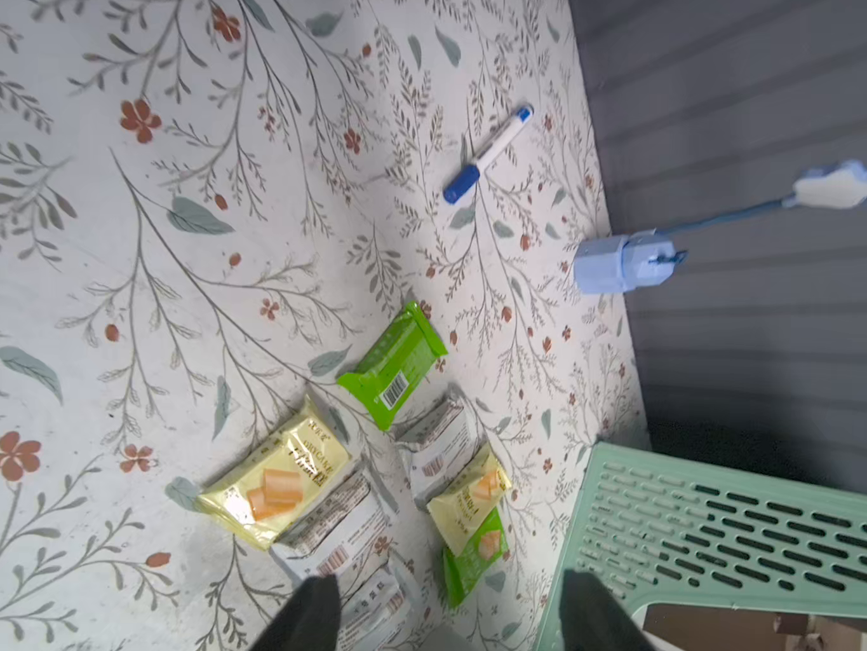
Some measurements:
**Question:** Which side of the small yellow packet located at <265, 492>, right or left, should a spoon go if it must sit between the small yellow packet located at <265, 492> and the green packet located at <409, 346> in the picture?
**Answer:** Right

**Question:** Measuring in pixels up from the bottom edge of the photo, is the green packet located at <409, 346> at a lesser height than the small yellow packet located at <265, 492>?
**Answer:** No

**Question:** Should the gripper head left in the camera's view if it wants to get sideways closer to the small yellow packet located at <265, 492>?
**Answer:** Yes

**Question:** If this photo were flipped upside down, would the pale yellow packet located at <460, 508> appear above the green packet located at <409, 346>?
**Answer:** Yes

